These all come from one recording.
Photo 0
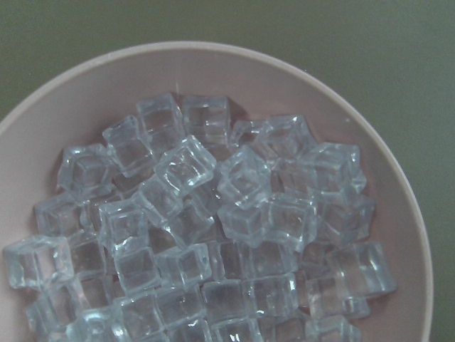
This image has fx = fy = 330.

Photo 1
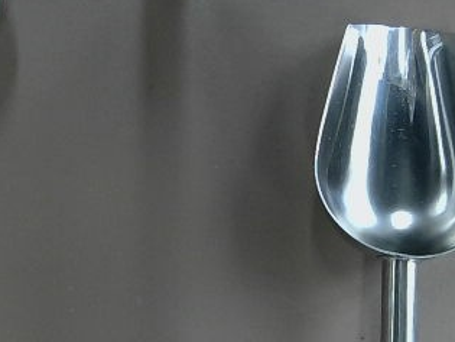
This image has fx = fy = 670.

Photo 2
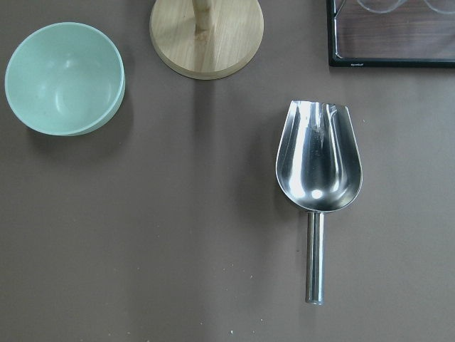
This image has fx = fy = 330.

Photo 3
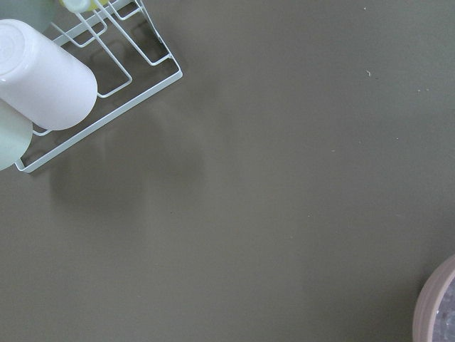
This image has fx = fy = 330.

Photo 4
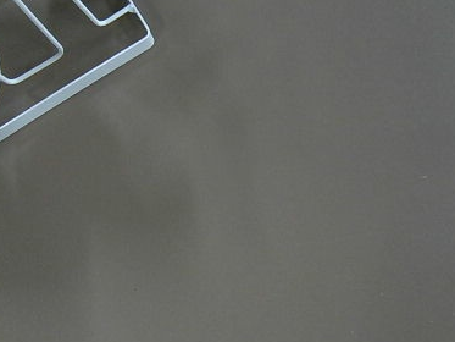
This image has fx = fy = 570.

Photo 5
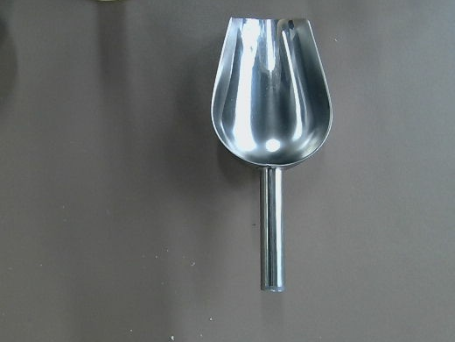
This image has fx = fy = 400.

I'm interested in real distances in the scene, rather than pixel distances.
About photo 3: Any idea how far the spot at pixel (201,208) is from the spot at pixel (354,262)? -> 178 millimeters
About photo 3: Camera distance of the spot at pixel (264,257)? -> 365 millimeters
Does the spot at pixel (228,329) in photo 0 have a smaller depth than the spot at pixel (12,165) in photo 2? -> yes
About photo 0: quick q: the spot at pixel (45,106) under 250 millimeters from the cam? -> yes
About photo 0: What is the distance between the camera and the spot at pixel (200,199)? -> 183 millimeters
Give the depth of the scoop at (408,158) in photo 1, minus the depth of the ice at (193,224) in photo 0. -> 192 millimeters
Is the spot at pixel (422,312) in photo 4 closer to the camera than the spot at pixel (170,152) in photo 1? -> yes
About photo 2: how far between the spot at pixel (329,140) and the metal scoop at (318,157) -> 24 millimeters
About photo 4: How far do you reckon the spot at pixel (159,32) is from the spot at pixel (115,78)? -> 45 millimeters
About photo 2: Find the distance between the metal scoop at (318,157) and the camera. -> 391 millimeters
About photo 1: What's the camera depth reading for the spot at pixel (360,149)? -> 376 millimeters
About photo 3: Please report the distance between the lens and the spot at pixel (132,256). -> 376 millimeters
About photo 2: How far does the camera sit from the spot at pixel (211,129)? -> 419 millimeters
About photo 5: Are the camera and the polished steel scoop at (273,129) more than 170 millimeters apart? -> yes
